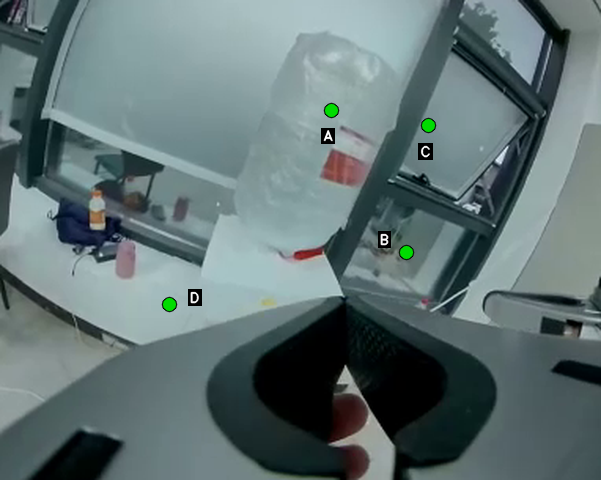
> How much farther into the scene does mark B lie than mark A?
~44.3 inches.
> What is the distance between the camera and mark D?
~35.0 inches.
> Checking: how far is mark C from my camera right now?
~38.8 inches.
